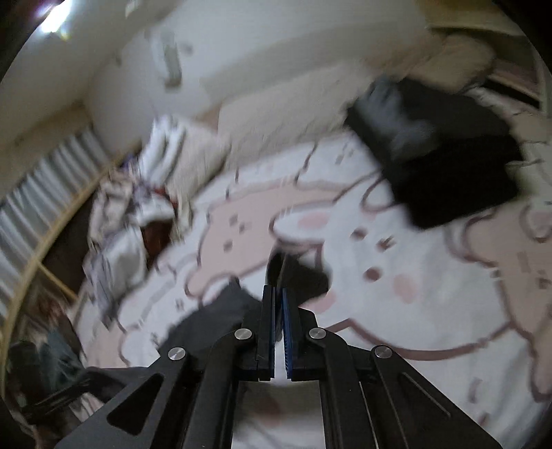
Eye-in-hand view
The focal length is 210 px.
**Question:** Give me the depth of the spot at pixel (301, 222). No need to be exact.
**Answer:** 40 cm

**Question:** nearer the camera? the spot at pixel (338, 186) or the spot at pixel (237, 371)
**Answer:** the spot at pixel (237, 371)

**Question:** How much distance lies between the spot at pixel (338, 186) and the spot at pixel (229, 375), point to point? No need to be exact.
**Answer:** 43 cm

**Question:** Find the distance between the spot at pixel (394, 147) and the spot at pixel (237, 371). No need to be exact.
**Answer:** 28 cm

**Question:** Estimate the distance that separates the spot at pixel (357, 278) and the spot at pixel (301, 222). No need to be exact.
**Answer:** 17 cm

